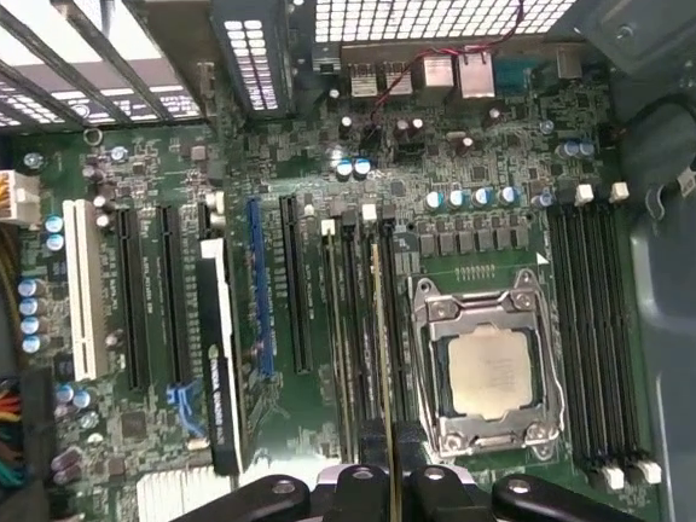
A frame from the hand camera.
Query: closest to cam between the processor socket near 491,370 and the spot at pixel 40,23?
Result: The spot at pixel 40,23
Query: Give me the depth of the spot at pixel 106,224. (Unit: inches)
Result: 9.3in
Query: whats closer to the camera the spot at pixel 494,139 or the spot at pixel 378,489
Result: The spot at pixel 378,489
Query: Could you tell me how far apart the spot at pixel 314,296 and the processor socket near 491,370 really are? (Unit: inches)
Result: 3.9in
